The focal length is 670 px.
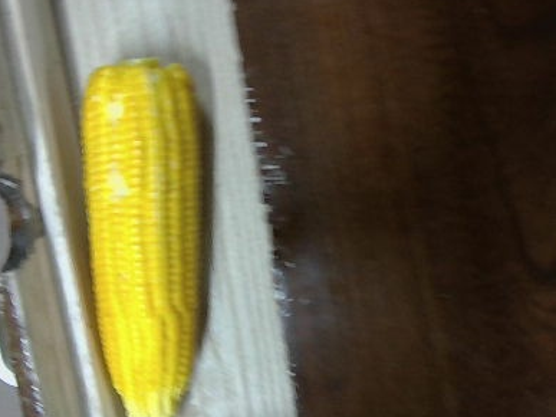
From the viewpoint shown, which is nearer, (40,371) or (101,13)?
(40,371)

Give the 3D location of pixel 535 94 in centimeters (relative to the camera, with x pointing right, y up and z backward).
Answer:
(8.9, 4.0, -22.8)

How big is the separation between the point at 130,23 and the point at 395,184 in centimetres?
15.6

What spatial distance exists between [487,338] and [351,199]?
0.070 meters

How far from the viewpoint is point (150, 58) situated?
0.303m

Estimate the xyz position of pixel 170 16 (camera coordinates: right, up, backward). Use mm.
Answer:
(-50, 89, -310)

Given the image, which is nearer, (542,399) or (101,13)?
(542,399)

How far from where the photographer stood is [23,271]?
28.6cm

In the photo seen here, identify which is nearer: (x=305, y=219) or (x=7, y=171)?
(x=305, y=219)

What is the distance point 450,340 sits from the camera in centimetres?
23.9

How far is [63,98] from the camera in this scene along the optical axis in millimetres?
311

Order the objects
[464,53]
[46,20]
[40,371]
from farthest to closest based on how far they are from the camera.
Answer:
[46,20] > [40,371] > [464,53]

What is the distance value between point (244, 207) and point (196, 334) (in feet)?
0.209

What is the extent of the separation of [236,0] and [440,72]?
0.077m

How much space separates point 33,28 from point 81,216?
8.7 centimetres

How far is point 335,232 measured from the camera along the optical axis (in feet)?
0.786

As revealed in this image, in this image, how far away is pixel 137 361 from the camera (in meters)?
0.296

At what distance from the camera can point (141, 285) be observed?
291 mm

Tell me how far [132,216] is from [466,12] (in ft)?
0.518

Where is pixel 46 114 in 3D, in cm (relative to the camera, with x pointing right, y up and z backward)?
(-10.3, 4.2, -29.9)

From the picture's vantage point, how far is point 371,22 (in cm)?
23.1

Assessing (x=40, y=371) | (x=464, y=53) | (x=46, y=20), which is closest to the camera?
(x=464, y=53)

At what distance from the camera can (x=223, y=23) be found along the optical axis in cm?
30.9
